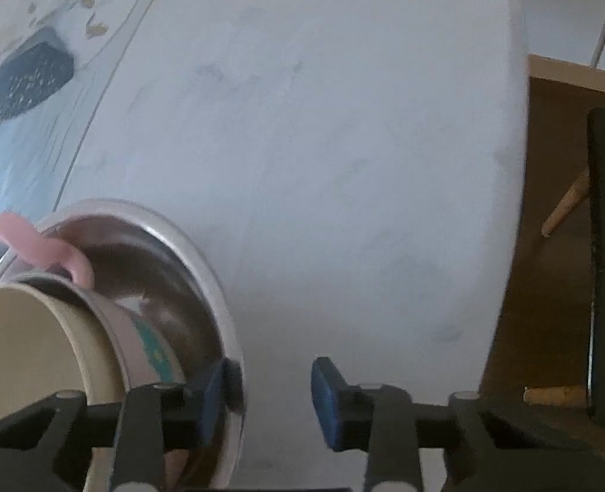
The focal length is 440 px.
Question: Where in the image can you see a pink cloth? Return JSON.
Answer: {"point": null}

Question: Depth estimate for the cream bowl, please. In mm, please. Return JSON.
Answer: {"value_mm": 153}

